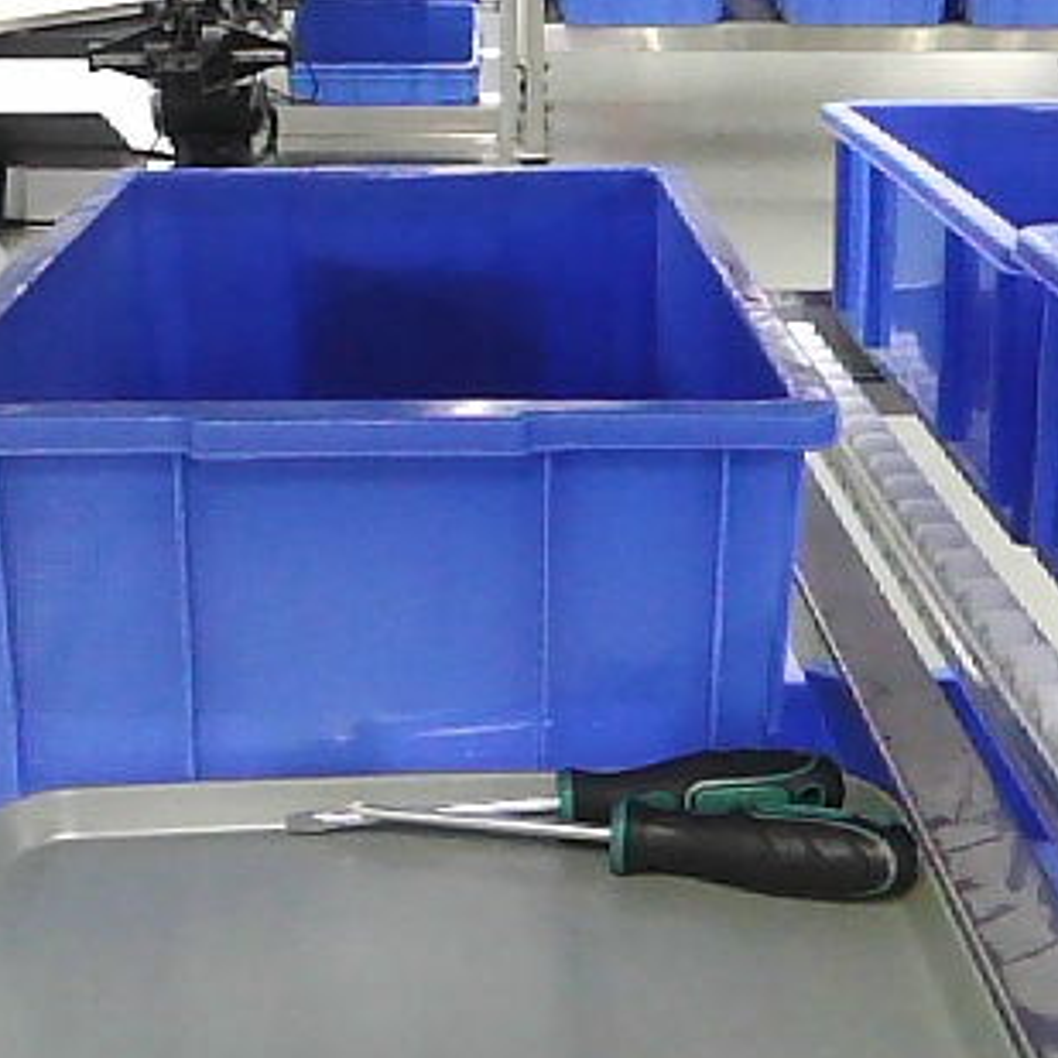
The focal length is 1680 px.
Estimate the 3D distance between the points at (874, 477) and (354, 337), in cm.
33.7
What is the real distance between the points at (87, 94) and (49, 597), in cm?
125.8
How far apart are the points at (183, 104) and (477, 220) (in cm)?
50.5
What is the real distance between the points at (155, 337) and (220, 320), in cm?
4.3
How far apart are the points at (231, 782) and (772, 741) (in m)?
0.212
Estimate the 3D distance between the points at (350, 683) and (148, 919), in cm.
11.4
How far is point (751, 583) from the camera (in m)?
0.645
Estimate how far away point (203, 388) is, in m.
1.076
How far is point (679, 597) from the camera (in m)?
0.648
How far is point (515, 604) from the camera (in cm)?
64.9
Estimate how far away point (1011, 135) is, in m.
1.294
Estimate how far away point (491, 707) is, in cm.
66.1
